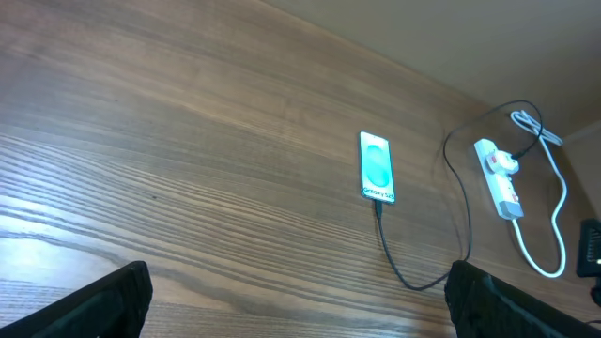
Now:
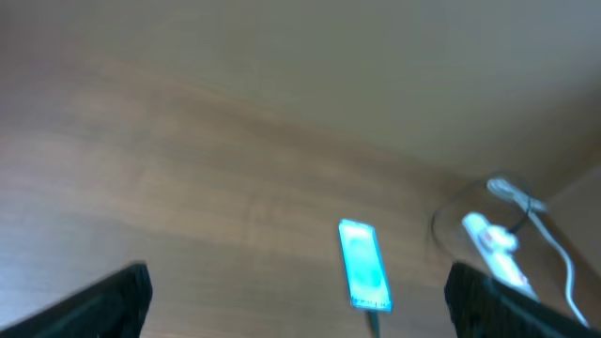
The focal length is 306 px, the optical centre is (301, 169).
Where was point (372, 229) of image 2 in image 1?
[386, 142]
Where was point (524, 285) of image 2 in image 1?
[514, 203]
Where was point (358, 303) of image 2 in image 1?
[367, 193]
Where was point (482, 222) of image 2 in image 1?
[492, 146]
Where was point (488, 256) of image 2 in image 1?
[489, 176]
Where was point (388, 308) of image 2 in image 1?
[392, 200]
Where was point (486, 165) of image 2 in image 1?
[513, 96]
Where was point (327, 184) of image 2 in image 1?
[354, 97]
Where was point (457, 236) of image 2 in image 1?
[466, 157]
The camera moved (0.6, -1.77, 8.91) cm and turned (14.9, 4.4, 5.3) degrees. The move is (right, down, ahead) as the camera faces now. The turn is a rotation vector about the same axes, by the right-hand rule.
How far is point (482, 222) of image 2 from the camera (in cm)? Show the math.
Same point in image 1: (492, 146)
Lens distortion: small
Without the rotation = (492, 146) rotated by (-14.9, -4.4, -5.3) degrees = (463, 209)
Shift in x = 463 - 482 = -19 px
Pixels from centre = 463 - 301 = 162 px
Depth = (focal length * move right - pixels from centre * move ahead) / shift = (306 * 0.6 - 162 * 8.91) / (-19) = (183.6 - 1443.42) / (-19) = -1259.82 / (-19) = 66.3 cm
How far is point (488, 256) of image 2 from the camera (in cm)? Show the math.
Same point in image 1: (489, 176)
Lens distortion: small
Without the rotation = (489, 176) rotated by (-14.9, -4.4, -5.3) degrees = (467, 239)
Shift in x = 467 - 488 = -21 px
Pixels from centre = 467 - 301 = 166 px
Depth = (focal length * move right - pixels from centre * move ahead) / shift = (306 * 0.6 - 166 * 8.91) / (-21) = (183.6 - 1479.06) / (-21) = -1295.46 / (-21) = 61.7 cm
